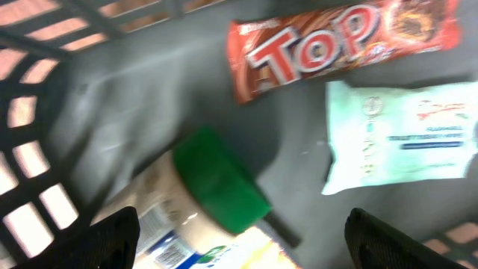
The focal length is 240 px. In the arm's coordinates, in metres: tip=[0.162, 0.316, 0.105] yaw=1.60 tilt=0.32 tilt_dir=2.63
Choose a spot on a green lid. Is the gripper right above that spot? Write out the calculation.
Green lid: pixel (218, 181)
Spot straight below the gripper: (230, 193)
Error right in the picture: about -0.005 m
Error up in the picture: about 0.006 m
Picture right, in the arm's axes = (cos(yaw), sin(yaw)) = (cos(1.60), sin(1.60)) = (-0.029, 1.000)
Picture up, in the arm's axes = (-sin(yaw), cos(yaw)) = (-1.000, -0.029)
Move = error right * picture right + error up * picture up = -0.005 * (-0.029, 1.000) + 0.006 * (-1.000, -0.029) = (-0.006, -0.005) m
Goal = tip + move = (0.162, 0.316) + (-0.006, -0.005) = (0.156, 0.311) m
Distance to move = sqrt((-0.006)^2 + (-0.005)^2) = 0.008 m
Lined up (within 0.02 m)? 0.008 < 0.02, so yes
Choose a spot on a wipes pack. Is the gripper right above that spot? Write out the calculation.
Wipes pack: pixel (402, 131)
Spot straight below the gripper: (230, 193)
Error right in the picture: about 0.131 m
Error up in the picture: about 0.022 m
Picture right, in the arm's axes = (cos(yaw), sin(yaw)) = (cos(1.60), sin(1.60)) = (-0.029, 1.000)
Picture up, in the arm's axes = (-sin(yaw), cos(yaw)) = (-1.000, -0.029)
Move = error right * picture right + error up * picture up = 0.131 * (-0.029, 1.000) + 0.022 * (-1.000, -0.029) = (-0.026, 0.130) m
Goal = tip + move = (0.162, 0.316) + (-0.026, 0.130) = (0.136, 0.446) m
Distance to move = sqrt((-0.026)^2 + 0.130^2) = 0.133 m
Lined up (within 0.02 m)? 0.133 >= 0.02, so no
